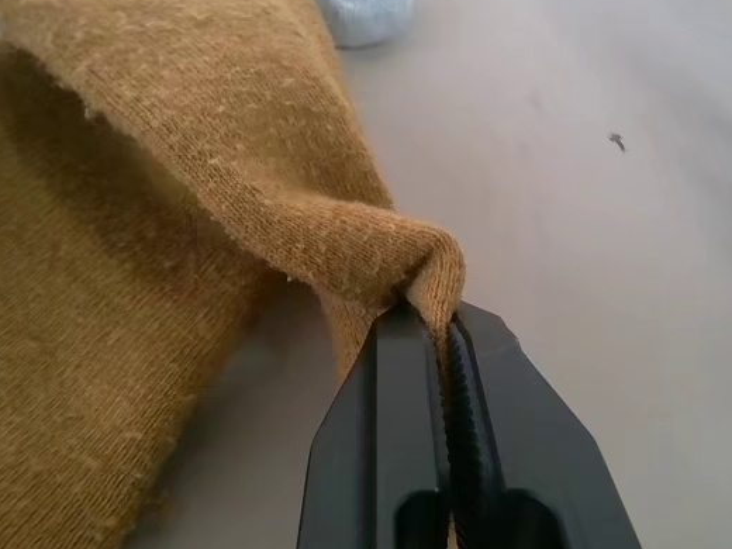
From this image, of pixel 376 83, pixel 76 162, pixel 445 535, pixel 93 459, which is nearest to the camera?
pixel 445 535

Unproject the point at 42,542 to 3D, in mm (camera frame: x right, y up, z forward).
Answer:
(-45, -37, 77)

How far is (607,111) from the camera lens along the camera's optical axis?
0.687 ft

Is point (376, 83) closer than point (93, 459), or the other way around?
point (93, 459)

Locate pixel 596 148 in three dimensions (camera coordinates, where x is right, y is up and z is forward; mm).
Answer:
(81, 45, 194)

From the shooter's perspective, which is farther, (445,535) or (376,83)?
(376,83)

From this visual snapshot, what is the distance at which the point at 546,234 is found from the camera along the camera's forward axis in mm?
161

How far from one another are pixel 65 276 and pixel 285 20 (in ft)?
0.222

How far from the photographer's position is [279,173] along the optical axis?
0.097m

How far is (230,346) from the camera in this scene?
4.15 inches

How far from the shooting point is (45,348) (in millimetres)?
91

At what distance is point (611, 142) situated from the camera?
0.199m

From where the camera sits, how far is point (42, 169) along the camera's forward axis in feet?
0.342

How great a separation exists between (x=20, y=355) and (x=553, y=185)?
0.487ft

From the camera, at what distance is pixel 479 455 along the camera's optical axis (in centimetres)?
6.3

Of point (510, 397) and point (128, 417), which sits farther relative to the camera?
point (128, 417)

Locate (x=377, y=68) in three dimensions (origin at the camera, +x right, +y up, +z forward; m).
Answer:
(0.004, 0.063, 0.168)

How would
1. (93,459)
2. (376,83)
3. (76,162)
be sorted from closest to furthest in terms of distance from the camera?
1. (93,459)
2. (76,162)
3. (376,83)

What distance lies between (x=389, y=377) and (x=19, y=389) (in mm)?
60

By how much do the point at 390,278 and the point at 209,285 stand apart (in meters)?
0.037

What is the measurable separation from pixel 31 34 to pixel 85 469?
0.232ft

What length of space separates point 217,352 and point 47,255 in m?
0.035

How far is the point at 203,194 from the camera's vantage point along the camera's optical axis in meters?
0.091
